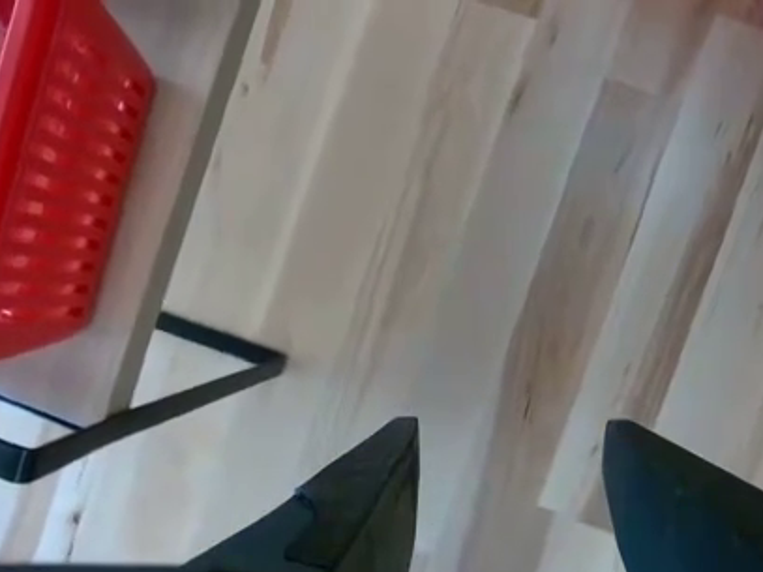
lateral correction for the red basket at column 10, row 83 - left 11.1 cm
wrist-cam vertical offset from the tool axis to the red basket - up 6.4 cm
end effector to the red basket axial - 4.7 cm
